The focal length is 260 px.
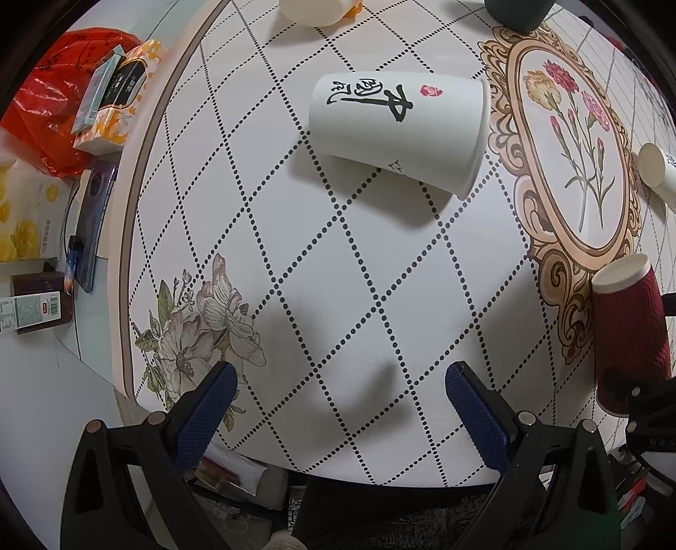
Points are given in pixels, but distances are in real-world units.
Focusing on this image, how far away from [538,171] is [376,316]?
6.73 inches

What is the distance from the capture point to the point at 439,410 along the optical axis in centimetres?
16.6

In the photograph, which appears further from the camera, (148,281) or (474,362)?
(148,281)

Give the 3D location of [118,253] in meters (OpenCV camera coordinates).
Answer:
(-0.232, -0.035, 0.197)

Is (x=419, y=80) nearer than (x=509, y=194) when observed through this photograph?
Yes

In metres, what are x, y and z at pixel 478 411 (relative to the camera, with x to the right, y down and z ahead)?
(0.051, 0.046, 0.077)

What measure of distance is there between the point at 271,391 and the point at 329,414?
4.8 centimetres

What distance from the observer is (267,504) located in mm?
538

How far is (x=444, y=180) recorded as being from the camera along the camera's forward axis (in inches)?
4.52

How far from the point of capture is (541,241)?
0.146 meters

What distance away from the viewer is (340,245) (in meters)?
0.167

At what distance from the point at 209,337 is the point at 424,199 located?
19.0 cm

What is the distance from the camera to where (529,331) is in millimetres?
153

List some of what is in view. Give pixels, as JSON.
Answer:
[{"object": "orange-white cup", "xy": [317, 10]}, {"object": "red bag", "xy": [63, 123]}, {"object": "flower medallion", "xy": [579, 152]}, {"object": "dark green cup", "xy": [515, 13]}]

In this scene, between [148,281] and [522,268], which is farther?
[148,281]

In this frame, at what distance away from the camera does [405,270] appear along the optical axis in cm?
16.3

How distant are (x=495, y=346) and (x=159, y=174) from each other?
0.318 metres

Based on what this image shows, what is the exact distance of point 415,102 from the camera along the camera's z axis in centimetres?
9.3
